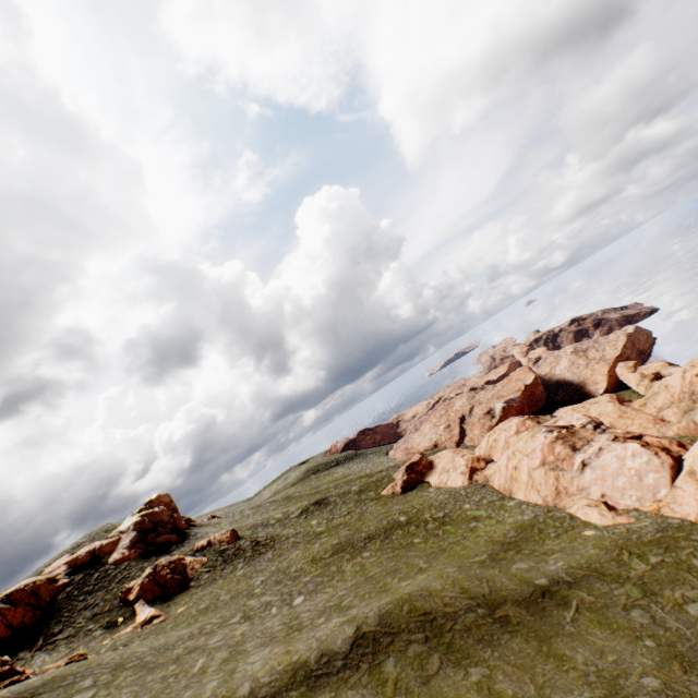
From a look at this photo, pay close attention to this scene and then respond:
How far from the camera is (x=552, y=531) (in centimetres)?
2658

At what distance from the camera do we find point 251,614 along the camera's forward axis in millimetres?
26938

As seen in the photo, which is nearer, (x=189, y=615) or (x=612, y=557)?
(x=612, y=557)

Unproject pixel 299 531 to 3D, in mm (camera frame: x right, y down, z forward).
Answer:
(-6407, 23587, 45062)

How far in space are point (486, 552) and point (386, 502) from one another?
84.1ft

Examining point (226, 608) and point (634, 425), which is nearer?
point (226, 608)

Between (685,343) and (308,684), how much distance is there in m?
95.0

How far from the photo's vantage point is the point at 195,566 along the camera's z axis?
3953 cm

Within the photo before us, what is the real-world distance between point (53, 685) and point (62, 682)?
39 cm

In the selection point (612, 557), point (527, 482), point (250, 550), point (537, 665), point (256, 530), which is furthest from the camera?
point (256, 530)

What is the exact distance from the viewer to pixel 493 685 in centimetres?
1356

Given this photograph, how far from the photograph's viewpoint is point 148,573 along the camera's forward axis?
3734 centimetres

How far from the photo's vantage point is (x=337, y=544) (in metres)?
37.2

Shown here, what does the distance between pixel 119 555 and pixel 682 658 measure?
51.1 metres

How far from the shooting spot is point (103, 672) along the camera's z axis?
2038 cm

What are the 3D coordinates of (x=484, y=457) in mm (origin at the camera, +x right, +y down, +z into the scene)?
(19125, 15285, 49156)

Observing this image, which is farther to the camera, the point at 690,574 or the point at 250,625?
the point at 250,625

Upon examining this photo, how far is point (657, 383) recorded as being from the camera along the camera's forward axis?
59.4 m

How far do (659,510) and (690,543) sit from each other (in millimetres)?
5776

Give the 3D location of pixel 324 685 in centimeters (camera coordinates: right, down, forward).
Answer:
(-105, 1435, 1488)

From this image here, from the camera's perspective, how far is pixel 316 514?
50.9 meters

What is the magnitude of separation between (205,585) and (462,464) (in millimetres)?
34128

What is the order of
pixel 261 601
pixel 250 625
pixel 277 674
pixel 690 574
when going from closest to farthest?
pixel 277 674
pixel 690 574
pixel 250 625
pixel 261 601
